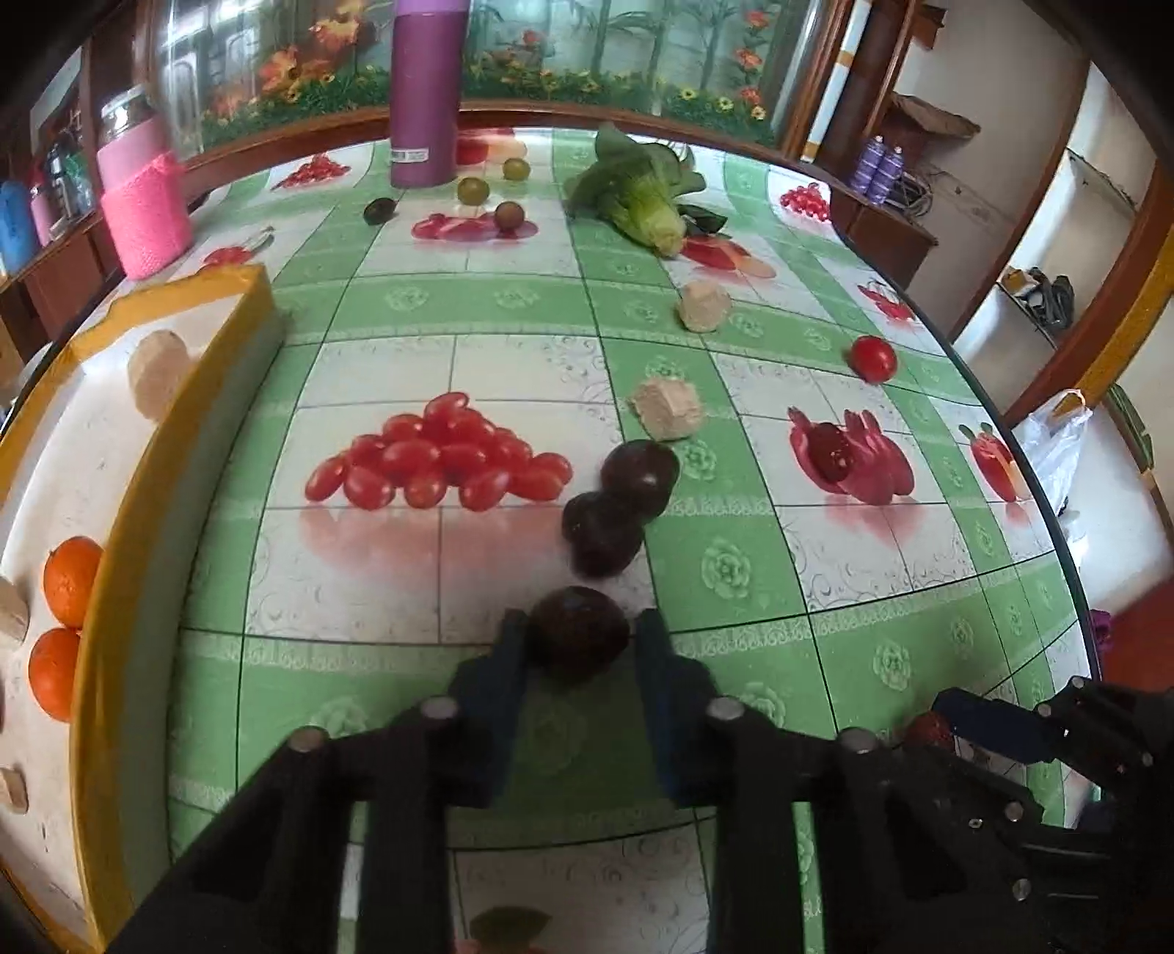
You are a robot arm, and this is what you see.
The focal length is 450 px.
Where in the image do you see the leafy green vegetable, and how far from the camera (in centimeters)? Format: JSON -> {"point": [637, 198], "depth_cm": 25.5}
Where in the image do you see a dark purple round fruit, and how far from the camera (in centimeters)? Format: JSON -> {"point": [579, 650], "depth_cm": 11.0}
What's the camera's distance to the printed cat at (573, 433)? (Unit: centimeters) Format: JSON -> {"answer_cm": null}
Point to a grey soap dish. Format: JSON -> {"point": null}
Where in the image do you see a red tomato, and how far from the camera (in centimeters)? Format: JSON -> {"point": [874, 359], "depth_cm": 22.4}
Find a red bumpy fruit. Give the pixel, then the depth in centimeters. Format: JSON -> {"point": [829, 451], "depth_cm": 17.9}
